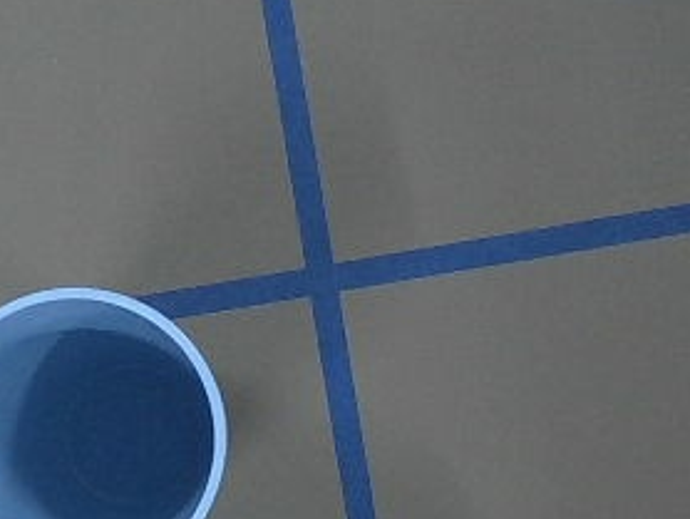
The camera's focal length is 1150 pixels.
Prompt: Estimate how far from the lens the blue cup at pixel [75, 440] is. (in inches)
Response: 15.4

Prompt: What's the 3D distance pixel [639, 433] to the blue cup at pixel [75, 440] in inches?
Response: 7.6

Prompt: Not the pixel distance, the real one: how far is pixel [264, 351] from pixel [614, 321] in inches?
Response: 4.8

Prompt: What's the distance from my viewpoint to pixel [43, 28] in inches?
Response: 16.2

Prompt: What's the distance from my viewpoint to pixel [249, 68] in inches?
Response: 16.2

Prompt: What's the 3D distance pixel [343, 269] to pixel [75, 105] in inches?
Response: 4.4

